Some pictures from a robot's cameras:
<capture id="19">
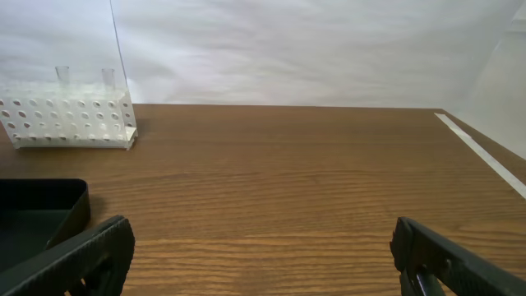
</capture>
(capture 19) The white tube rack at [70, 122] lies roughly 445 mm from the fingertips.
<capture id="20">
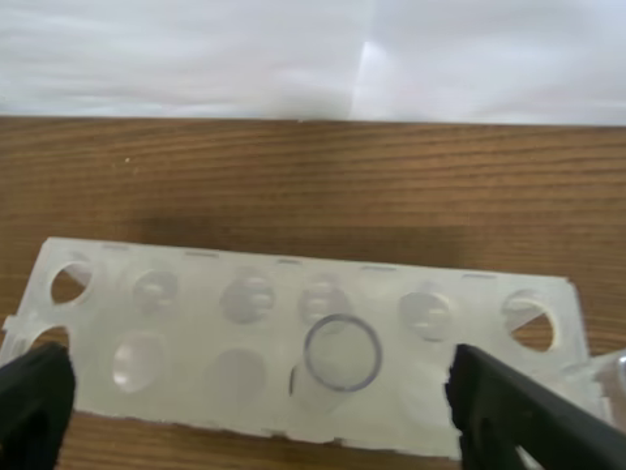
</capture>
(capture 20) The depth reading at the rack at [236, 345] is 136 mm.
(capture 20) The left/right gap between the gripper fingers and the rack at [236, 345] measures 8 mm left.
